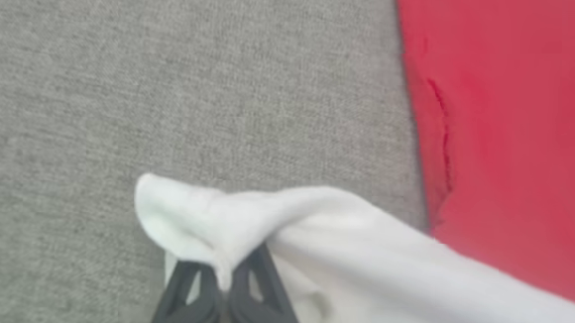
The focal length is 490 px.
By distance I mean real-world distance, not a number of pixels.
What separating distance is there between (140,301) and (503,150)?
138mm

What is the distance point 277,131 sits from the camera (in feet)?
0.486

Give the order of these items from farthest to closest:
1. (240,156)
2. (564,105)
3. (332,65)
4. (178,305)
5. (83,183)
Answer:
(564,105), (332,65), (240,156), (83,183), (178,305)

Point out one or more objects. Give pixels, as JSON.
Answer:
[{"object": "white cloth", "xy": [245, 224]}]

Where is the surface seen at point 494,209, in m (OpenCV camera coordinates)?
(0.066, 0.016, 0.160)

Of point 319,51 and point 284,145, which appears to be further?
point 319,51

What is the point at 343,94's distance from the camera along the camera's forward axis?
167mm

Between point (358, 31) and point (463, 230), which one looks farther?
point (358, 31)

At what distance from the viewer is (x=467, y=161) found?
167mm

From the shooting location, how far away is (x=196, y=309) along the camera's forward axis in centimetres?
7.7

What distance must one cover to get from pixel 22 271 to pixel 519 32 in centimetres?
23.7

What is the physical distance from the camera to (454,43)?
8.42 inches

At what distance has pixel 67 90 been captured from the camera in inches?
5.21

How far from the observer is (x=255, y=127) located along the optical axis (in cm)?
14.6

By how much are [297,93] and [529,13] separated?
16.4 cm

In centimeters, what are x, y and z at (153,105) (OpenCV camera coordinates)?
(-3.9, -1.6, 13.9)

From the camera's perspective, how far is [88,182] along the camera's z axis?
118mm

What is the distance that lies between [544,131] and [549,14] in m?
0.100
